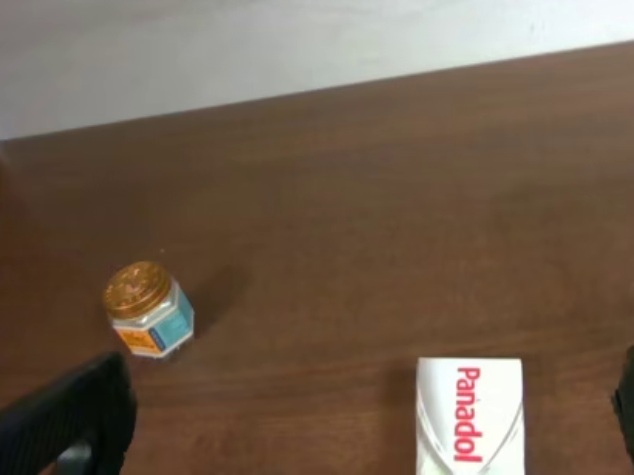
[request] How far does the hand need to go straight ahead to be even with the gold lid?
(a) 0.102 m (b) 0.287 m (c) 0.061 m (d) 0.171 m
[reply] (d) 0.171 m
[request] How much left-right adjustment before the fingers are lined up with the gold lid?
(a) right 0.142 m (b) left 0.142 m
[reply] (b) left 0.142 m
